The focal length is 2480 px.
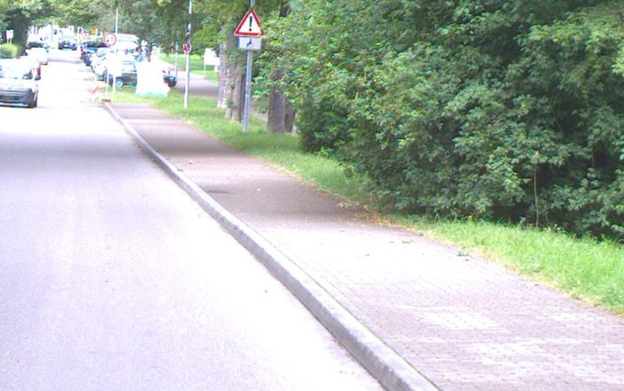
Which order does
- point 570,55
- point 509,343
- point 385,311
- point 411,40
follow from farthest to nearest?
1. point 411,40
2. point 570,55
3. point 385,311
4. point 509,343

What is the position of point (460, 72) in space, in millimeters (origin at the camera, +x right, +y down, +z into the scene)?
(1726, -1427, 28885)

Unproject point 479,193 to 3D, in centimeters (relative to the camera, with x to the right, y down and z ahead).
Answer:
(191, -2, 2848)

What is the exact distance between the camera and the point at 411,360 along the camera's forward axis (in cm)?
1396

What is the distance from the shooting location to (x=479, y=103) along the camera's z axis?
27.6m

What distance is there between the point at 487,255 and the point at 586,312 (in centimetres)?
548

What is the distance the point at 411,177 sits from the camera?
101 feet

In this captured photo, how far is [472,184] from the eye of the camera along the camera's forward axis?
28.9 metres

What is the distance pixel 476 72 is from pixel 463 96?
44cm

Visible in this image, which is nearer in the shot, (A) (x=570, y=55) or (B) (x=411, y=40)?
(A) (x=570, y=55)

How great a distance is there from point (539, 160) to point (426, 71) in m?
1.66

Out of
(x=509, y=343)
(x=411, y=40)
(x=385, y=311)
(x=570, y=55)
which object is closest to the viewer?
(x=509, y=343)

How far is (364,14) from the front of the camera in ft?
95.7

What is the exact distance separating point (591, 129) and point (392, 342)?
14123 millimetres

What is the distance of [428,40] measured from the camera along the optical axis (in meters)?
29.4

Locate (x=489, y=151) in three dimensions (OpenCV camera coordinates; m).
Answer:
(2.03, -0.50, 28.41)

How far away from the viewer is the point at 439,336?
15.6 m

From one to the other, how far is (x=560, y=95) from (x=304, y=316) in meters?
10.7

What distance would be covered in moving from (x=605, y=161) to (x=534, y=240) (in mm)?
5371

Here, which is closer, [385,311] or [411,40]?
[385,311]

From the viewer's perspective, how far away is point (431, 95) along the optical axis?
28.1 m

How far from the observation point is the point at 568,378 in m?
13.3
